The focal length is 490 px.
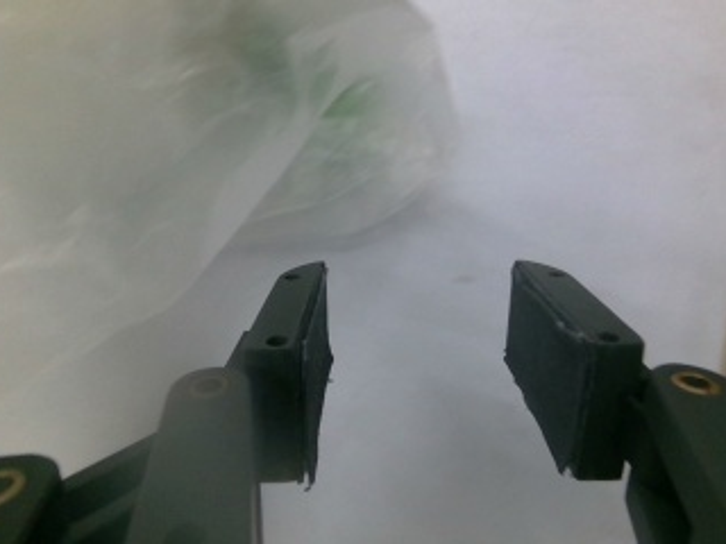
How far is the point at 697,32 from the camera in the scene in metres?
0.22

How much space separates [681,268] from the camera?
0.15 metres

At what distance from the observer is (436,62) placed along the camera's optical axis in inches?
8.70

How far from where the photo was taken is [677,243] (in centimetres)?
15.9

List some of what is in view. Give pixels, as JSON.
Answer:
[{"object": "bag", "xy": [123, 193]}]

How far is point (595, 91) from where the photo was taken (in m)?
0.20

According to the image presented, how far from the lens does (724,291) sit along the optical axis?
0.486 feet

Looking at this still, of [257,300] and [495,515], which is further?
[257,300]

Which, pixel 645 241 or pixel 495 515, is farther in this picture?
pixel 645 241

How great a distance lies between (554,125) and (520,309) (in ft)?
0.42

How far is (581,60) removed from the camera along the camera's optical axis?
21.5 cm

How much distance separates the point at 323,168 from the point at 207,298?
6.1 centimetres

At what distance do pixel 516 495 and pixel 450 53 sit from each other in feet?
0.62

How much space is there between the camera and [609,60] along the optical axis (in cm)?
21.3

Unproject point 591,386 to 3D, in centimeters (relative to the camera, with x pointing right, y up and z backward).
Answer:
(3.3, -1.7, -7.1)

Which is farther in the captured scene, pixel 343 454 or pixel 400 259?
pixel 400 259

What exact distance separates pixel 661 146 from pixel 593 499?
13.4cm

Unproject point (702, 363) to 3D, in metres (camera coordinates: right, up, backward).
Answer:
(0.096, -0.026, -0.137)
